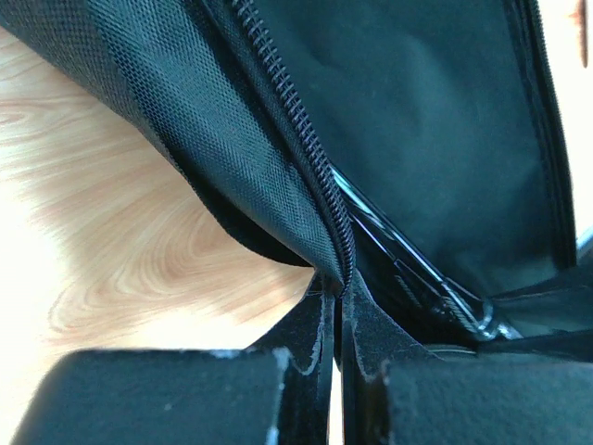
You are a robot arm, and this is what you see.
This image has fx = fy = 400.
relative depth pixel 572,130 wrt pixel 554,317: 23.9 cm.
pixel 213,273 camera range: 23.2 cm.
pixel 369,311 or pixel 294,296 farther away: Pixel 294,296.
lens-to-pixel 244,173 distance: 11.3 cm.
spatial distance pixel 369,311 to pixel 162,123: 7.2 cm.
3D dist pixel 572,130 to pixel 213,273: 44.8 cm.
pixel 162,123 distance from viewpoint: 11.0 cm.
pixel 554,317 to pixel 244,173 dist: 18.8 cm.
